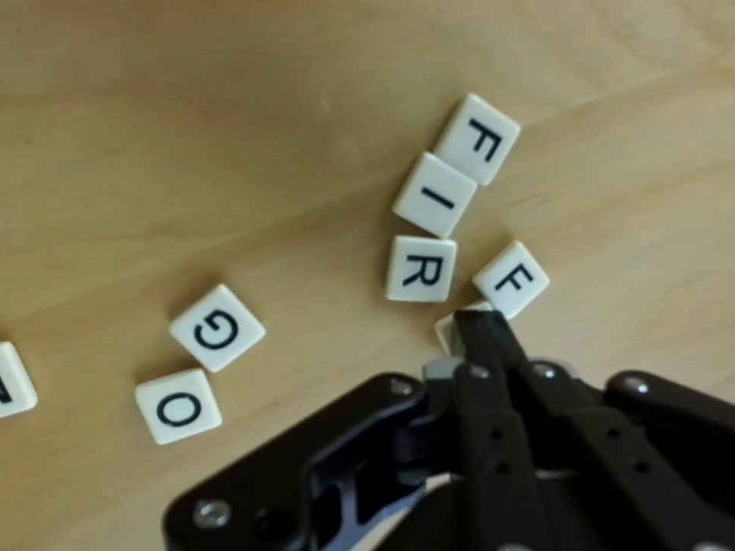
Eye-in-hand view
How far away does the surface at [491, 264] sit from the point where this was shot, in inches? 6.7 in
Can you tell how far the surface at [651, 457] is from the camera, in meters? 0.091 m
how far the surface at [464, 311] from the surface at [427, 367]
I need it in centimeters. 3.0 cm
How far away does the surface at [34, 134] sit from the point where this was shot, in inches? 5.1 in
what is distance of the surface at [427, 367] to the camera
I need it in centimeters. 14.0 cm
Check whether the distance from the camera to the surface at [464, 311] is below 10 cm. No
